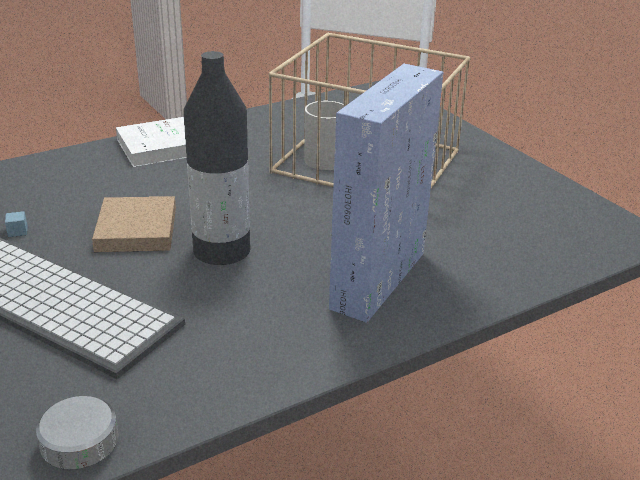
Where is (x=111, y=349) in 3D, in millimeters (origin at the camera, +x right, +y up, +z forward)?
(-264, -139, 1025)

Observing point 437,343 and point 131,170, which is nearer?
point 437,343

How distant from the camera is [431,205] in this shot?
1385 millimetres

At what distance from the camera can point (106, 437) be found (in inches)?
34.55

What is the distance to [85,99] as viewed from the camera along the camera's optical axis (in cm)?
375.0

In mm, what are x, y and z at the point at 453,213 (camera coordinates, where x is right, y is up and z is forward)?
(225, 45, 1364)

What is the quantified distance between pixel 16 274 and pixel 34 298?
6.9 cm

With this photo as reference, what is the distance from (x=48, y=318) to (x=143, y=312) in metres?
0.124

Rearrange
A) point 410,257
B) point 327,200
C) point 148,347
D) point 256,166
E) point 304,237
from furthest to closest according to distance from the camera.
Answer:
point 256,166 → point 327,200 → point 304,237 → point 410,257 → point 148,347

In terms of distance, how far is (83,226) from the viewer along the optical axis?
130.0cm

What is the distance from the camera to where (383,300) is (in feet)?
3.748

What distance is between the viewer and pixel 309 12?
2525 millimetres

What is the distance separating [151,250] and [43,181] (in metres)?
0.314

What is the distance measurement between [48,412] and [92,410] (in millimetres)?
48

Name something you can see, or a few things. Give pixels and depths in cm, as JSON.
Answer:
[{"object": "book", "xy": [153, 141], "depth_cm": 150.8}, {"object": "can", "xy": [77, 432], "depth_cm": 87.6}]

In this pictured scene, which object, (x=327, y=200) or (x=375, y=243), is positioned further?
(x=327, y=200)

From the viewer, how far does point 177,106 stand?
139.48 inches

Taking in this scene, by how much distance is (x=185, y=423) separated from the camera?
93.9 cm
